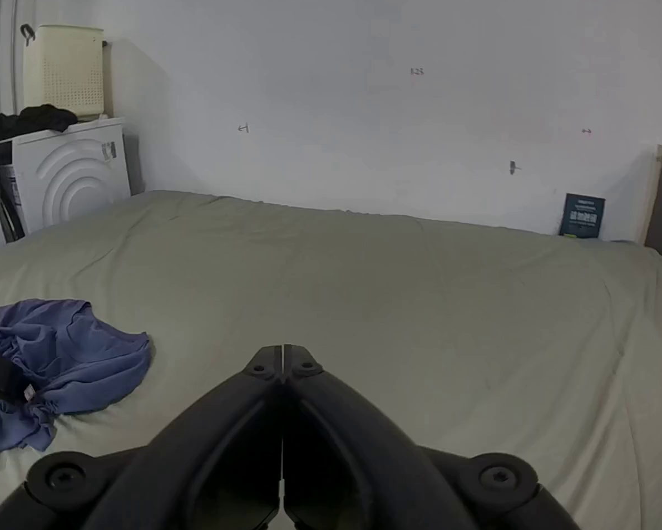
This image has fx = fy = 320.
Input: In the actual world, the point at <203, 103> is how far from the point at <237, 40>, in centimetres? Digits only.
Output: 30.5
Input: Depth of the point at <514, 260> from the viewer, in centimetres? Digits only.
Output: 73.0
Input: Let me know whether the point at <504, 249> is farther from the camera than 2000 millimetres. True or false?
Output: False.
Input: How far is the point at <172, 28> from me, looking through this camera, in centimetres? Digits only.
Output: 98.1
